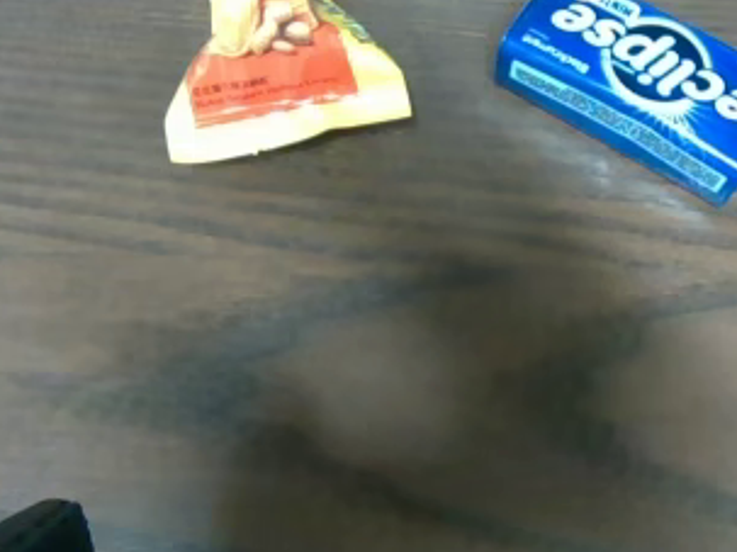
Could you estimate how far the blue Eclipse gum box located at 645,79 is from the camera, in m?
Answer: Approximately 0.207 m.
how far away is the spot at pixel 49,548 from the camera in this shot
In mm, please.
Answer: Depth: 91 mm.
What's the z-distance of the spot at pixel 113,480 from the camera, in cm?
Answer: The camera is 19.9 cm from the spot at pixel 113,480.
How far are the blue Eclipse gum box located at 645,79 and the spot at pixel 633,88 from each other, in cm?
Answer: Estimated: 0.5 cm.
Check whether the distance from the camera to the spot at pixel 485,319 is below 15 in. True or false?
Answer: True.
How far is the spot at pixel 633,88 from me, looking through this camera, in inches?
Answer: Around 8.1 in.
